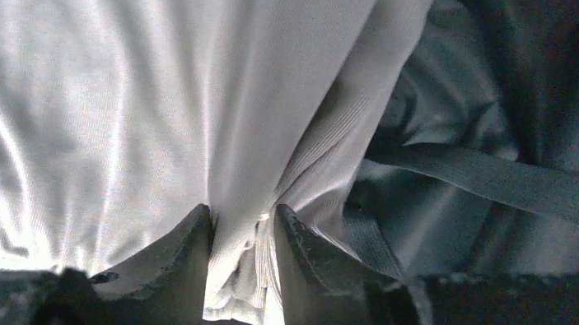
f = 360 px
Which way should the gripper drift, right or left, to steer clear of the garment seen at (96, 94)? Right
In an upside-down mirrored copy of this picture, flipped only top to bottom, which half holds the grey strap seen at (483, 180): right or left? Right
